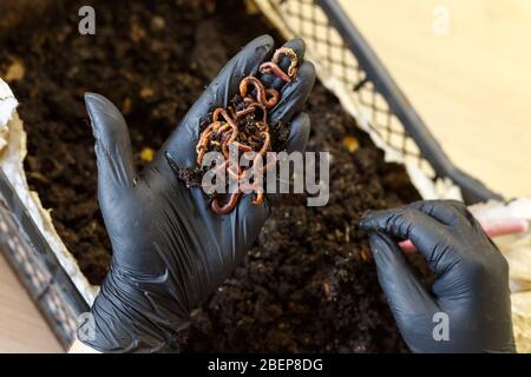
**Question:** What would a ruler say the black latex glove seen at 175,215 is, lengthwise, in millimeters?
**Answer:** approximately 211 millimeters

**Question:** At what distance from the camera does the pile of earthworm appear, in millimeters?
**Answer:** approximately 582 millimeters

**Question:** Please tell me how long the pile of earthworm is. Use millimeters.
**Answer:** approximately 108 millimeters

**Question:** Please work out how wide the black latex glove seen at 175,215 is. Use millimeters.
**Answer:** approximately 100 millimeters

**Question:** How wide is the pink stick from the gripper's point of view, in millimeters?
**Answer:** approximately 11 millimeters

